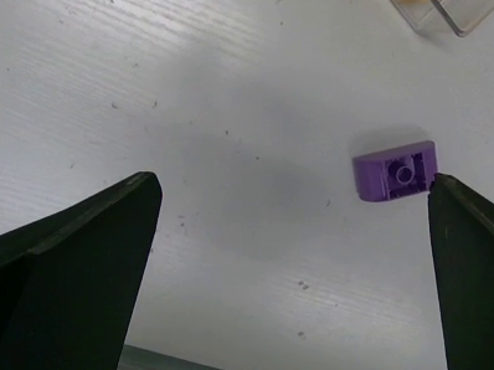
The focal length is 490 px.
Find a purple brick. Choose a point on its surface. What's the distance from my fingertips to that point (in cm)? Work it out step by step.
Where the fingertips would meet: pixel (281, 185), depth ~ 14.9 cm
Purple brick: pixel (396, 173), depth ~ 34.9 cm
Forward = object depth - fingertip depth = 34.9 - 14.9 = 20.0 cm
Right of the fingertips ~ 7.4 cm
Down from the fingertips ~ 1.3 cm
Straight-line distance = sqrt(forward**2 + right**2 + down**2) = sqrt(20.0**2 + 7.4**2 + 1.3**2) = 21.4 cm
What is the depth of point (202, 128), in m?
0.34
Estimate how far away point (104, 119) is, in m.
0.32
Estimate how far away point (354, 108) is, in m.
0.36
